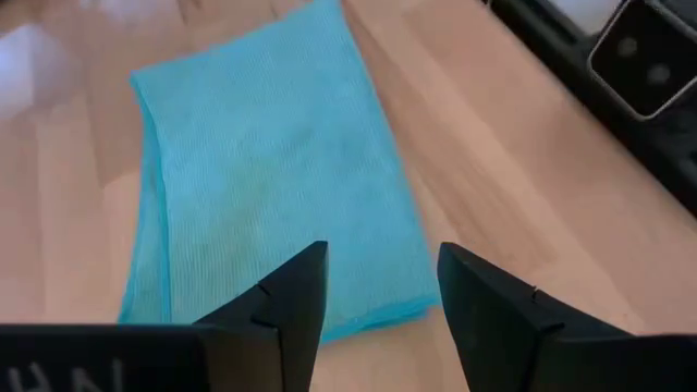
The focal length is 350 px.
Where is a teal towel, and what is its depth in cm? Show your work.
Position in the image: (272, 173)
Opposite edges: (139, 224), (395, 150)
Size in pixels = √((395 − 139)² + (224 − 150)²) = 266 px
Physical size ≈ 16.3 cm
Distance from the camera = focal length × physical size ÷ size in pixels = 350 × 16.3 ÷ 266 = 21.4 cm
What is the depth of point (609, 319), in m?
0.152
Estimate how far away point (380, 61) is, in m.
0.233
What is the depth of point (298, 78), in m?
0.234
